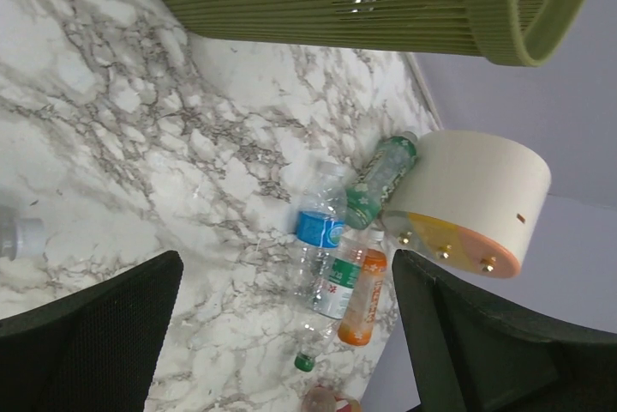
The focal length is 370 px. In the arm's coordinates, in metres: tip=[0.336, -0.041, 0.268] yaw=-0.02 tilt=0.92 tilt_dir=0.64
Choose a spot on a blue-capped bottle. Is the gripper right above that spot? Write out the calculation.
Blue-capped bottle: pixel (322, 209)
Spot straight below the gripper: (75, 157)
Gap right in the image ≈ 0.290 m
Gap up in the image ≈ -0.119 m
Image right, in the arm's axes = (cos(yaw), sin(yaw)) = (cos(-0.02), sin(-0.02)) = (1.000, -0.020)
Image up, in the arm's axes = (-sin(yaw), cos(yaw)) = (0.020, 1.000)
Move = gap right * image right + gap up * image up = 0.290 * (1.000, -0.020) + (-0.119) * (0.020, 1.000) = (0.288, -0.125) m
Target = tip + move = (0.336, -0.041) + (0.288, -0.125) = (0.624, -0.166) m
Length of the move = sqrt(0.288^2 + (-0.125)^2) = 0.314 m
Lined up (within 0.02 m)? 0.314 >= 0.02, so no
